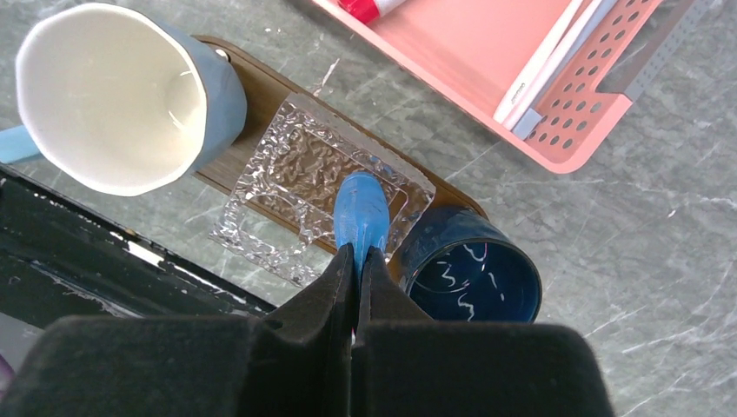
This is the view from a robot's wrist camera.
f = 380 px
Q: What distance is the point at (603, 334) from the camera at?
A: 15 inches
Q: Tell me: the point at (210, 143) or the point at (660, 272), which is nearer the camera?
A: the point at (210, 143)
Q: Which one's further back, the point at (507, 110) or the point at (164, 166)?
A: the point at (507, 110)
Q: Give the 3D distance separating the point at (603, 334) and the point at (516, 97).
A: 11 inches
